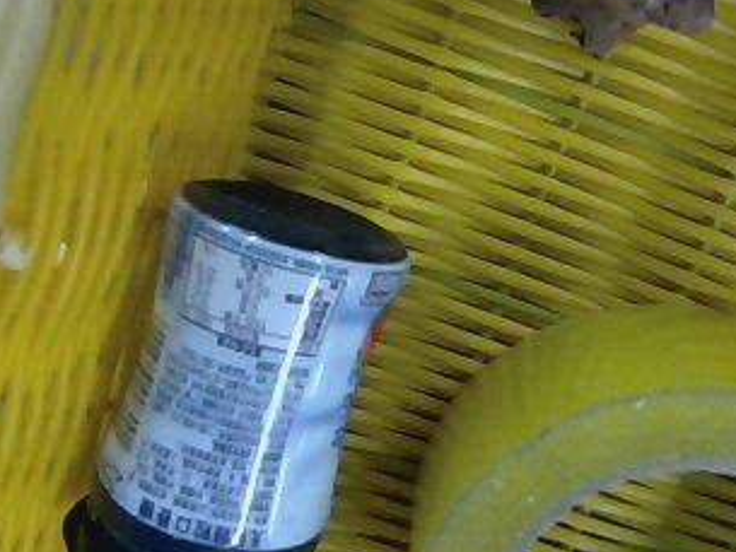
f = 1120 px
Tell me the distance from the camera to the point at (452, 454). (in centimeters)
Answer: 23.8 cm.
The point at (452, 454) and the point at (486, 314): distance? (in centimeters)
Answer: 3.6 cm.
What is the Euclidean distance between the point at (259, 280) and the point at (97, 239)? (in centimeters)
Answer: 3.4 cm.
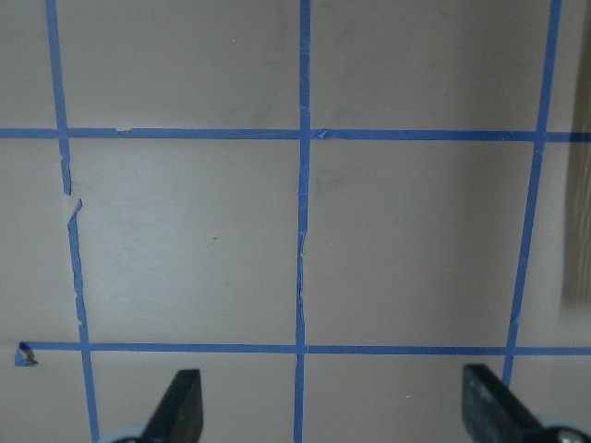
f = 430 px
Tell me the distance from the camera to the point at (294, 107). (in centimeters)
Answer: 42.4 cm.
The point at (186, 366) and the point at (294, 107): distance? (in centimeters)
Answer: 31.4 cm.
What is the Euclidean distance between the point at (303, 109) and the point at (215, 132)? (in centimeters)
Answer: 9.1 cm.
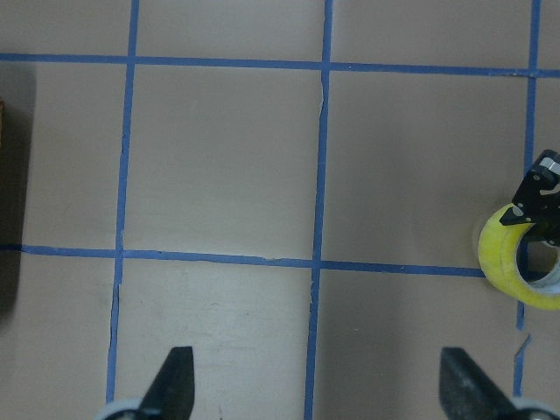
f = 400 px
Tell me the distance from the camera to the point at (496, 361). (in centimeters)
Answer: 46.8 cm.
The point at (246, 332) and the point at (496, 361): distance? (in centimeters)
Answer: 29.3 cm.
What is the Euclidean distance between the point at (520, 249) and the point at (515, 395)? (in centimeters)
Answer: 16.9 cm.
